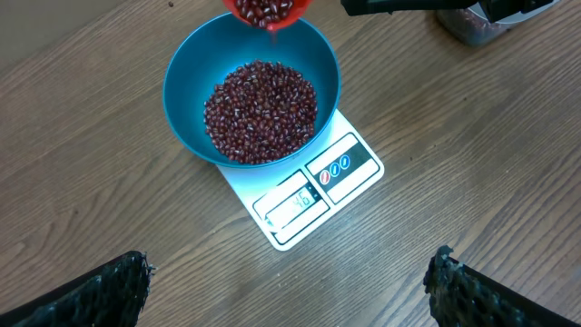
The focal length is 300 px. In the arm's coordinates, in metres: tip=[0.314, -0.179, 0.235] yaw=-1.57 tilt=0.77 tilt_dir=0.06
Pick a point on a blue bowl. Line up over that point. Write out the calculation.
Blue bowl: pixel (224, 44)
Where the gripper would land: (302, 262)
Gap right in the image ~ -0.084 m
Gap up in the image ~ 0.226 m
Image right, in the arm's axes = (cos(yaw), sin(yaw)) = (cos(-1.57), sin(-1.57)) = (0.001, -1.000)
Image up, in the arm's axes = (-sin(yaw), cos(yaw)) = (1.000, 0.001)
Move = gap right * image right + gap up * image up = -0.084 * (0.001, -1.000) + 0.226 * (1.000, 0.001) = (0.226, 0.084) m
Goal = tip + move = (0.314, -0.179) + (0.226, 0.084) = (0.540, -0.095) m
Distance to move = sqrt(0.226**2 + 0.084**2) = 0.241 m
Lined up already (within 0.02 m)? 0.241 >= 0.02, so no
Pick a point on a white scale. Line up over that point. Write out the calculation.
White scale: pixel (293, 192)
Where the gripper would land: (302, 262)
Gap right in the image ~ -0.010 m
Gap up in the image ~ 0.075 m
Image right, in the arm's axes = (cos(yaw), sin(yaw)) = (cos(-1.57), sin(-1.57)) = (0.001, -1.000)
Image up, in the arm's axes = (-sin(yaw), cos(yaw)) = (1.000, 0.001)
Move = gap right * image right + gap up * image up = -0.010 * (0.001, -1.000) + 0.075 * (1.000, 0.001) = (0.075, 0.010) m
Goal = tip + move = (0.314, -0.179) + (0.075, 0.010) = (0.389, -0.169) m
Distance to move = sqrt(0.075**2 + 0.010**2) = 0.076 m
Lined up already (within 0.02 m)? 0.076 >= 0.02, so no
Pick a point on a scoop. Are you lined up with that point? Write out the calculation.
Scoop: pixel (285, 24)
Where the gripper would land: (302, 262)
Gap right in the image ~ -0.010 m
Gap up in the image ~ 0.170 m
Image right, in the arm's axes = (cos(yaw), sin(yaw)) = (cos(-1.57), sin(-1.57)) = (0.001, -1.000)
Image up, in the arm's axes = (-sin(yaw), cos(yaw)) = (1.000, 0.001)
Move = gap right * image right + gap up * image up = -0.010 * (0.001, -1.000) + 0.170 * (1.000, 0.001) = (0.170, 0.010) m
Goal = tip + move = (0.314, -0.179) + (0.170, 0.010) = (0.484, -0.169) m
Distance to move = sqrt(0.170**2 + 0.010**2) = 0.170 m
Lined up (within 0.02 m)? 0.170 >= 0.02, so no
